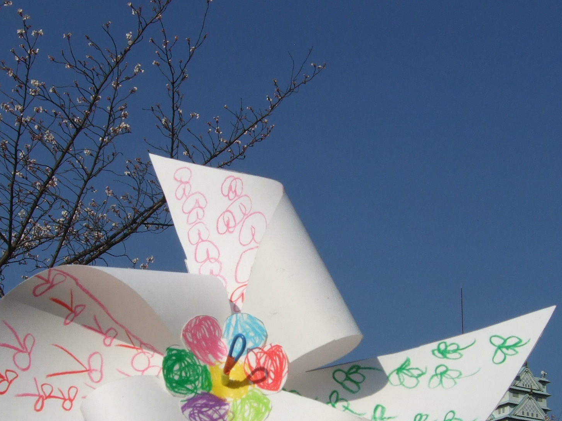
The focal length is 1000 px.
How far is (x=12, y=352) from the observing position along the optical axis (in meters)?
4.44

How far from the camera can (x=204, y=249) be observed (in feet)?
16.6

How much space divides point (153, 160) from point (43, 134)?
2.28 m

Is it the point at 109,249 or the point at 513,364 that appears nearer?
the point at 513,364

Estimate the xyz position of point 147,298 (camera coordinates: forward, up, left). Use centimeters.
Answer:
(439, -39, 59)

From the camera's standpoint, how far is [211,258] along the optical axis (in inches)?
198

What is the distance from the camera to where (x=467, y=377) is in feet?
14.7

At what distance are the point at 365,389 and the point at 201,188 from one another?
137cm

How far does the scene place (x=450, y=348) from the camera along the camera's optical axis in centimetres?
463

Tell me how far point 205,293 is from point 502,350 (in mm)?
1396

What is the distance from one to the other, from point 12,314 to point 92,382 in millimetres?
483

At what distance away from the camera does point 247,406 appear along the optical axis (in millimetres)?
4550

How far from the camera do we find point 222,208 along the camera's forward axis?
5.13 meters

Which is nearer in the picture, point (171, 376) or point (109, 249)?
point (171, 376)

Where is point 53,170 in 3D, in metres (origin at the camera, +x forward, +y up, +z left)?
(7.36, 0.29, 1.68)

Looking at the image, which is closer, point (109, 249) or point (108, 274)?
point (108, 274)

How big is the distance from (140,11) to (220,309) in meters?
3.50

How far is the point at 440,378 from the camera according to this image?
455cm

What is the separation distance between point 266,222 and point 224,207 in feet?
0.88

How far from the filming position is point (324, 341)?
460 centimetres

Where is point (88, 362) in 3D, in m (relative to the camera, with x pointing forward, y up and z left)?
(4.57, -0.71, 0.89)
